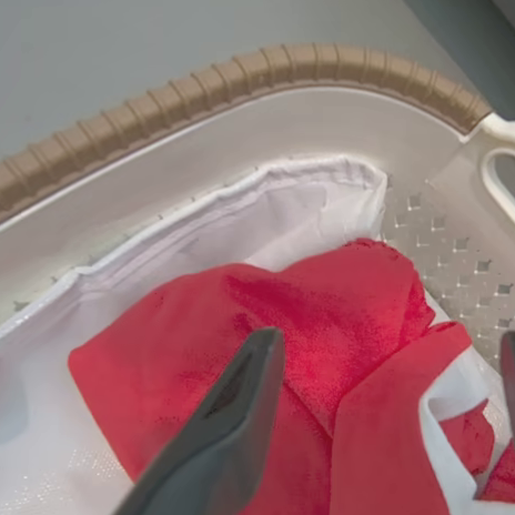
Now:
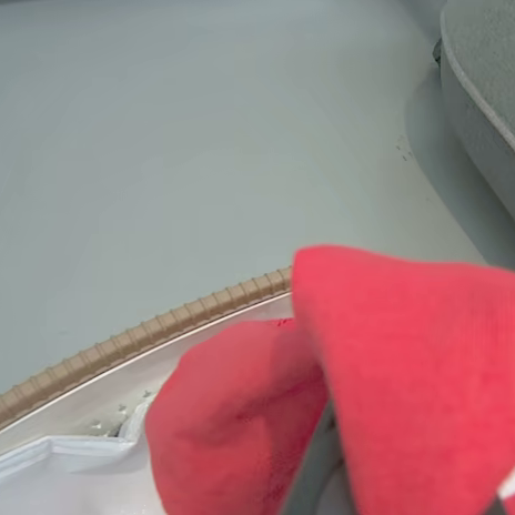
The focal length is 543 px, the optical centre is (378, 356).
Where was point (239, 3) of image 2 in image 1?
out of view
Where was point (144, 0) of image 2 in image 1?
out of view
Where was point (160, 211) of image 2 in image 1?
out of view
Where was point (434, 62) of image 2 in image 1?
out of view
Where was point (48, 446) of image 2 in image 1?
out of view
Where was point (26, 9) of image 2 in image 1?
out of view
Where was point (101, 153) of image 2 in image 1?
out of view
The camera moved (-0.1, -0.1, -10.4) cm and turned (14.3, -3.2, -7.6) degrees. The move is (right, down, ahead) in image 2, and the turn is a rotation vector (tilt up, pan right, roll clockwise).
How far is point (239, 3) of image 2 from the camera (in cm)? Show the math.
Match in image 1: out of view, so can't triangulate
Estimated depth ≈ 57.2 cm
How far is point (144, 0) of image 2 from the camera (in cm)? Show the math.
Match in image 1: out of view, so can't triangulate
Estimated depth ≈ 53.8 cm
